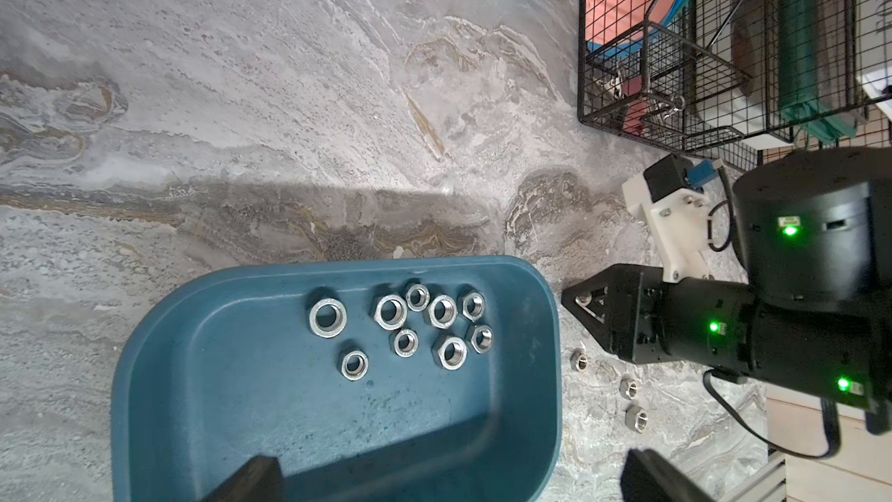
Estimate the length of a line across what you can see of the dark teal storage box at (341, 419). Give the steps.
Actual size ≈ 24.6 cm
Opposite edges: (111, 429), (561, 410)
Apparent size = √((561 - 111)² + (429 - 410)²) = 450 px
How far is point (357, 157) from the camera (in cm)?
25.5
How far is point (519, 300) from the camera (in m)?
0.277
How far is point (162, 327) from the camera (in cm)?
15.7
